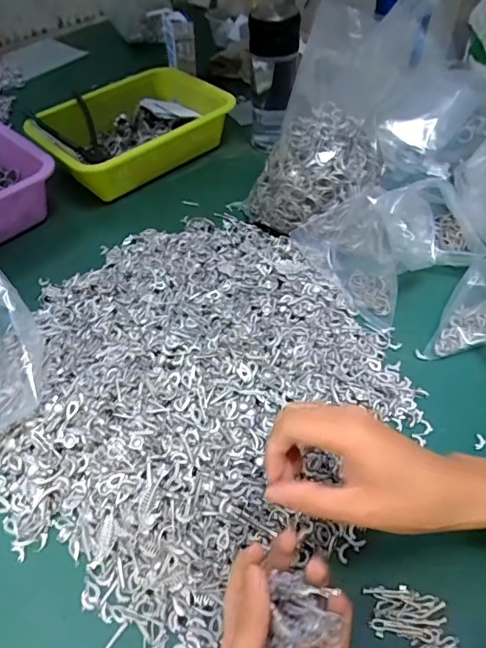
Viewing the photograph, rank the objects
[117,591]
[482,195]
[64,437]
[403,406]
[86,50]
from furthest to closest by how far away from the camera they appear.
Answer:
[86,50]
[482,195]
[403,406]
[64,437]
[117,591]

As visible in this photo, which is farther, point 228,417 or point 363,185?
point 363,185

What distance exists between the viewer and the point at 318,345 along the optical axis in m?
0.46

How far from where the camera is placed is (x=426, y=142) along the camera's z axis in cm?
69.6

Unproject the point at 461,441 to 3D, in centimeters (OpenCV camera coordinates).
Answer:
(18.7, 10.0, 40.6)

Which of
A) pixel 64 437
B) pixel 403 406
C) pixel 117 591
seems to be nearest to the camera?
pixel 117 591

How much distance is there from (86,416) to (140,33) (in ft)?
3.05

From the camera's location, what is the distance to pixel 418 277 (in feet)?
1.74

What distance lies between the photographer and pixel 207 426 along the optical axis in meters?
0.40

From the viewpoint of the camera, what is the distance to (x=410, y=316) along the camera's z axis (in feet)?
1.62

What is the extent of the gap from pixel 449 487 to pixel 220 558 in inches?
6.44

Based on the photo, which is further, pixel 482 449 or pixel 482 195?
pixel 482 195

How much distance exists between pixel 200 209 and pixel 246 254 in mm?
136

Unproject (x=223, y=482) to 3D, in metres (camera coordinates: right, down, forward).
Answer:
(-0.015, 0.123, 0.368)

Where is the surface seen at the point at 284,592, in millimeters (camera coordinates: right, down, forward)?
(23, 147, 261)

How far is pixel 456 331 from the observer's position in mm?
470

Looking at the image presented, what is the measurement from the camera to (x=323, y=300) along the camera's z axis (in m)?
0.49

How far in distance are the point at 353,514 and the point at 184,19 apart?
0.88 m

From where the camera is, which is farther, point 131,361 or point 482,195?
point 482,195

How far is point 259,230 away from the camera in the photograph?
595 mm

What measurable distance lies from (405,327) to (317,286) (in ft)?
0.32

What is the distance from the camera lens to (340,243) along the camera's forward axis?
547mm

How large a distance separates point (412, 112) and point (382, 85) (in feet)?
0.41
